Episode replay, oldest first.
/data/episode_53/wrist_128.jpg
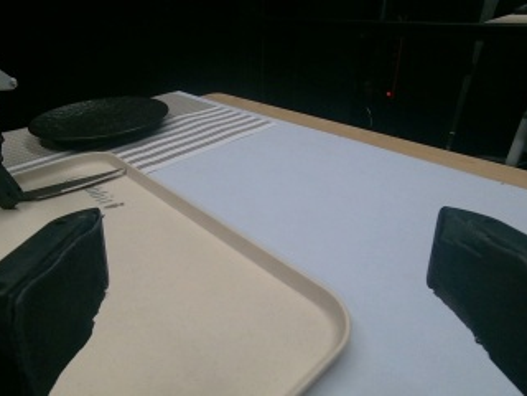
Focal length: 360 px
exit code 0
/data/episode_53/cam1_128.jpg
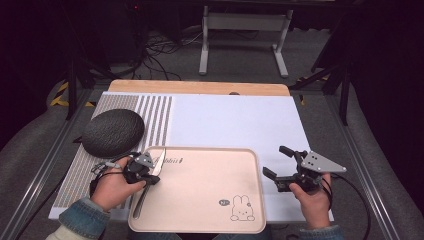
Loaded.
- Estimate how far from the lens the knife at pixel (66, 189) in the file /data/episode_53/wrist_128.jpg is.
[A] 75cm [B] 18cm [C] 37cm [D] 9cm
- [C] 37cm
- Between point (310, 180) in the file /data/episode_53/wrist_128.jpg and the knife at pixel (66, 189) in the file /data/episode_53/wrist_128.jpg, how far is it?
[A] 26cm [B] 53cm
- [A] 26cm
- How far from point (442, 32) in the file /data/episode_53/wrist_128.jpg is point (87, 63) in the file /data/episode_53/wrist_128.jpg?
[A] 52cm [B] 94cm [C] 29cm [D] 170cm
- [B] 94cm
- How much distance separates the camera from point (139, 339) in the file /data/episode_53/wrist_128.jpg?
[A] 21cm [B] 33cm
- [A] 21cm
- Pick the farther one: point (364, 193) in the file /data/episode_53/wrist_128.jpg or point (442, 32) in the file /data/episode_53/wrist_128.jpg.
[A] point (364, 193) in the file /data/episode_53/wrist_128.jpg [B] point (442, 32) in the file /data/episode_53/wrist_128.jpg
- [B] point (442, 32) in the file /data/episode_53/wrist_128.jpg
